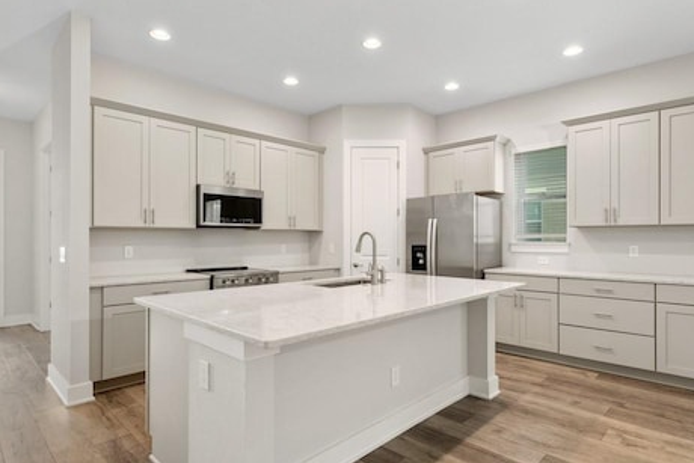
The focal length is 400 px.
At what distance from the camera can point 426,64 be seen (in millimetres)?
4074

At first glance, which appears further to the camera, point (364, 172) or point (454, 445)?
point (364, 172)

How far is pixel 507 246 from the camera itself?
4922 mm

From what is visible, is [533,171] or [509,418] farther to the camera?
[533,171]

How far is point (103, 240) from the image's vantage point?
12.8 ft

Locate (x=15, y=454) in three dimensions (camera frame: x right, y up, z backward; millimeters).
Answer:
(-1917, -1298, -2259)

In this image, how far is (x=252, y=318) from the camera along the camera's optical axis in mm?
1657

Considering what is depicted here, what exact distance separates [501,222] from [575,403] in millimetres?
2449

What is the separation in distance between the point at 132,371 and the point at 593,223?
4565 millimetres

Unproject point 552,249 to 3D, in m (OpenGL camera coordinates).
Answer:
(2.35, -0.22, -4.56)

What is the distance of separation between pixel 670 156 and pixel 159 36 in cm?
462

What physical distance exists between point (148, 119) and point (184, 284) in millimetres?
1603

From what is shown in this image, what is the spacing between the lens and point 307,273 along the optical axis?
4.87 meters

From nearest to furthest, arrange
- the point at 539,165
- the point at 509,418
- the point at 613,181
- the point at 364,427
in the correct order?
the point at 364,427 < the point at 509,418 < the point at 613,181 < the point at 539,165

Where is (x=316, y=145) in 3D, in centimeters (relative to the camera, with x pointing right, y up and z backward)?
(-41, 112, -541)

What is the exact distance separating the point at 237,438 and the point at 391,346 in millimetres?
1175

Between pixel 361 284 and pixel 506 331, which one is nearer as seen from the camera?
pixel 361 284

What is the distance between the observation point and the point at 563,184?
180 inches

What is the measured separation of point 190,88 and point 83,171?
5.98ft

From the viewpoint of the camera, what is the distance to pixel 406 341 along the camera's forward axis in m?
2.58

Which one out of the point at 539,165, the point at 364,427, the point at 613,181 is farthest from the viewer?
the point at 539,165

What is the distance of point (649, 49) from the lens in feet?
12.2

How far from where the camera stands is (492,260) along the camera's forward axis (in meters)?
4.70
